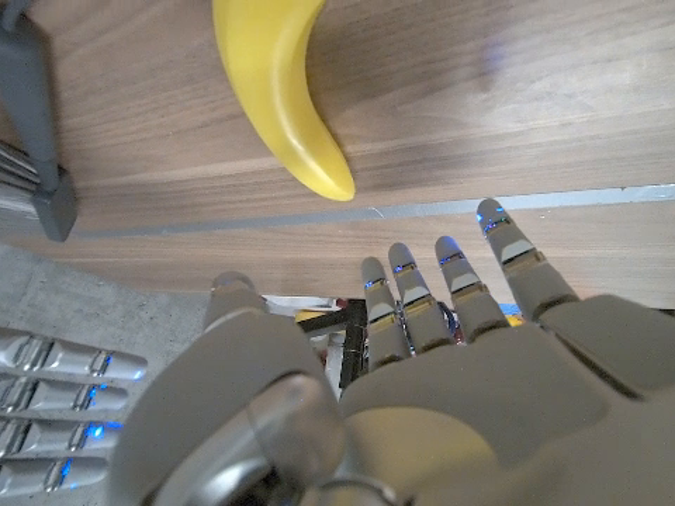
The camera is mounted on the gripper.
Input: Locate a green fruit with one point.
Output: I can't answer that: there isn't a green fruit in the photo.
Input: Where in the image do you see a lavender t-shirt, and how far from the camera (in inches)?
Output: I can't tell, because I don't see any lavender t-shirt.
